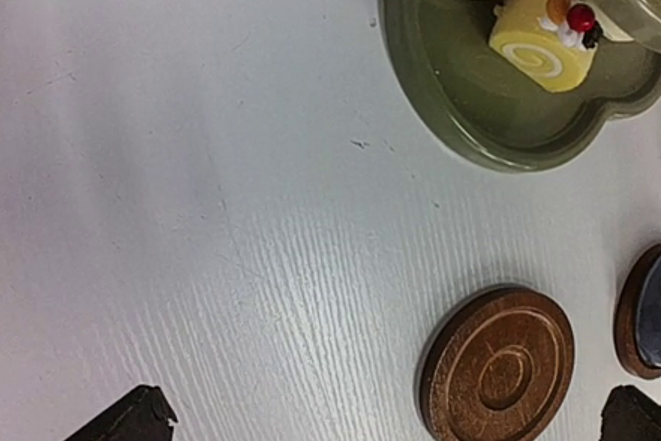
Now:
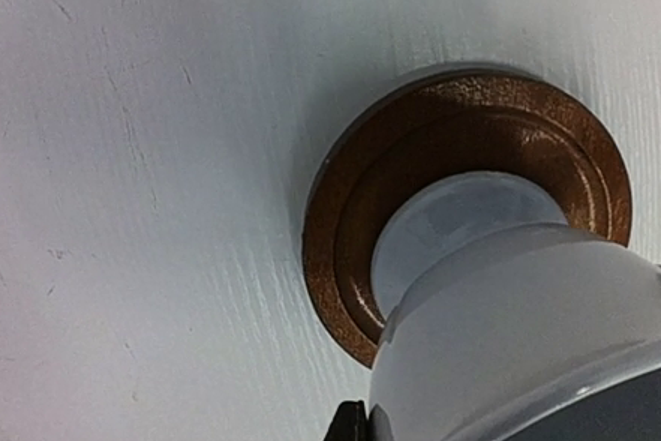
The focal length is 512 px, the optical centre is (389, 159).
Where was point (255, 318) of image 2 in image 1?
out of view
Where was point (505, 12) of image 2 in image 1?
[523, 273]
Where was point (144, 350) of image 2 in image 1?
out of view
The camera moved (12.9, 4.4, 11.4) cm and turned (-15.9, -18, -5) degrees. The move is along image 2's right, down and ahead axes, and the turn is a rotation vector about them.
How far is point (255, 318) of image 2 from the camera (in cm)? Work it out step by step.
In image 1: out of view, so can't triangulate
Depth by eye: about 16.3 cm
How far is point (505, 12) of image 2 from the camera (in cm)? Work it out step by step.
In image 1: (523, 273)
Lens distortion: too large to triangulate
Depth by eye: about 14.6 cm
